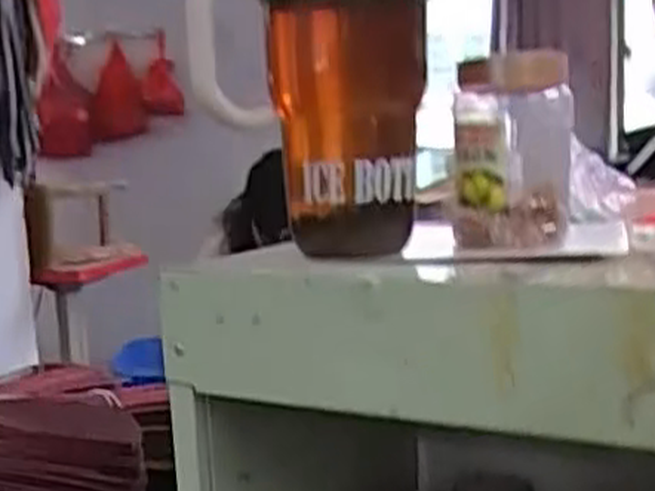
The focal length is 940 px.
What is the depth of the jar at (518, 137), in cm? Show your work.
Edge pixels: (514, 51), (509, 248)
Physical size ~ 13.6 cm
Apparent size = sqrt((514 - 509)**2 + (248 - 51)**2) = 197 px
Depth = focal length * physical size / apparent size = 940 * 13.6 / 197 = 64.9 cm
